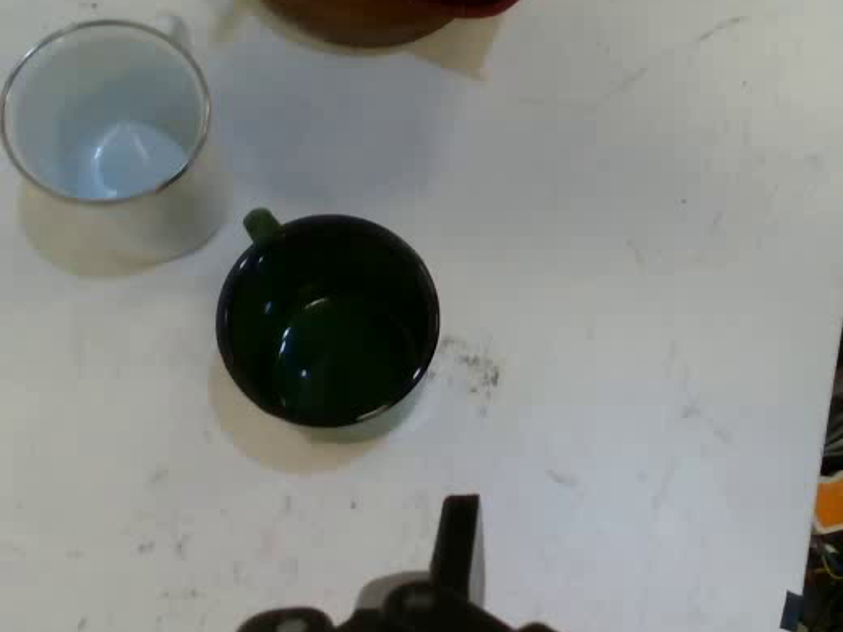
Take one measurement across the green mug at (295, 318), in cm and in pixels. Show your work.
Actual size ≈ 9.0 cm
Edges: (218, 313), (438, 329)
Apparent size = √((438 − 218)² + (329 − 313)²) = 221 px
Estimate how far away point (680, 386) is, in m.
0.501
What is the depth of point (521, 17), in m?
0.541
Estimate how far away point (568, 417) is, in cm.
49.3
